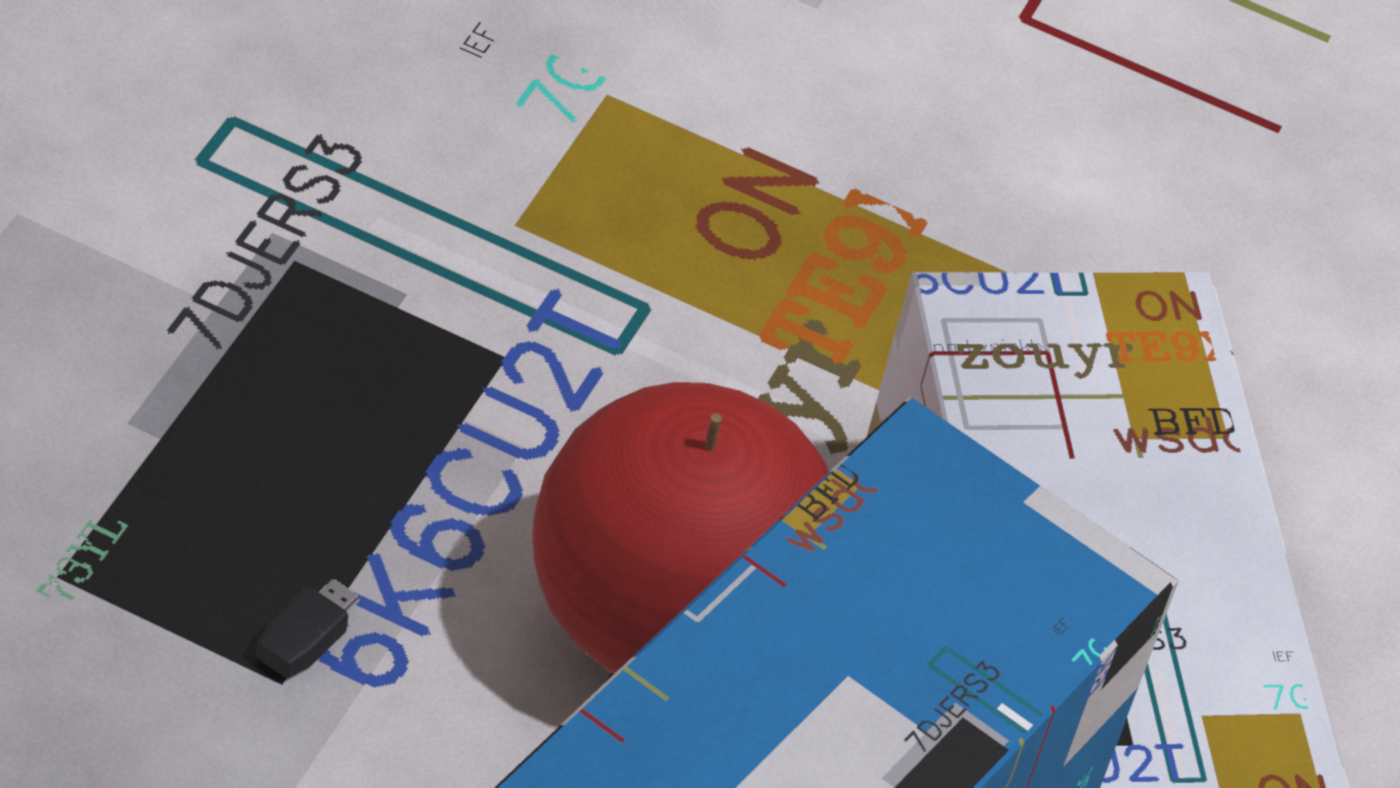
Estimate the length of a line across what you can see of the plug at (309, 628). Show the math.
Actual size ≈ 1.4 cm
Edge pixels: (287, 605), (328, 648)
Size in the image = √((328 - 287)² + (648 - 605)²) = 59 px
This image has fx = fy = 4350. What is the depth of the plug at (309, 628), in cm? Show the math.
Depth = focal length × actual size / size in the image = 4350 × 1.4 / 59 = 103.2 cm
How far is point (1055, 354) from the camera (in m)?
0.98
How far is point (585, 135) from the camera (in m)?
1.11
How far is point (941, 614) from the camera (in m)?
0.76
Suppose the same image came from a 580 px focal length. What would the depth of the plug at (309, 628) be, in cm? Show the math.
Depth = focal length × actual size / size in the image = 580 × 1.4 / 59 = 13.8 cm
